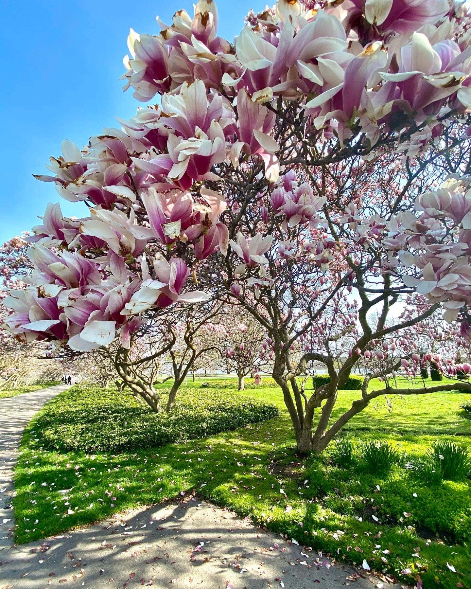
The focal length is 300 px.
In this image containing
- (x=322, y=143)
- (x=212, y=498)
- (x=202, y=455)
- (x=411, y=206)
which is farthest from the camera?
(x=202, y=455)

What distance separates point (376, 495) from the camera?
13.5ft

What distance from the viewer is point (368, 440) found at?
5.94m

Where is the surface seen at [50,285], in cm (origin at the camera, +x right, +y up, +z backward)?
(-46, 2, -75)

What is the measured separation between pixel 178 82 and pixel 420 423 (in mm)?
10319

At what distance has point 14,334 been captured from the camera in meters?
0.80

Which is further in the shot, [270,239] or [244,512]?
[244,512]

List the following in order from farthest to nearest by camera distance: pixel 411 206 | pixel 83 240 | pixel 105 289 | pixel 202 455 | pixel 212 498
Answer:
pixel 202 455 > pixel 212 498 > pixel 411 206 > pixel 83 240 > pixel 105 289

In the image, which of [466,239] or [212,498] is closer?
[466,239]

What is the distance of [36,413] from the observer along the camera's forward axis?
509 inches

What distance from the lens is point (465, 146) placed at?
4000mm

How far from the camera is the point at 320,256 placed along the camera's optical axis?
1981 millimetres

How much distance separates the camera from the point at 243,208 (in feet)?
4.07

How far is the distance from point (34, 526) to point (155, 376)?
29.9 ft

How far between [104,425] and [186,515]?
16.6 ft

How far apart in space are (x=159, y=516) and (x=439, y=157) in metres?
5.98

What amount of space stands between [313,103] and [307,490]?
5033mm

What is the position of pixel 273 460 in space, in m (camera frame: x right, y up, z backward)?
(0.73, -3.17, -5.77)

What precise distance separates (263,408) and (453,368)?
7.43 m

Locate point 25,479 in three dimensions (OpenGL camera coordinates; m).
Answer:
(-3.66, -3.22, -5.26)

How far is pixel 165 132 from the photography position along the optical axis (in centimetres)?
87

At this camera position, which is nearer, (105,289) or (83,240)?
(105,289)

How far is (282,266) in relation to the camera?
2.90 metres
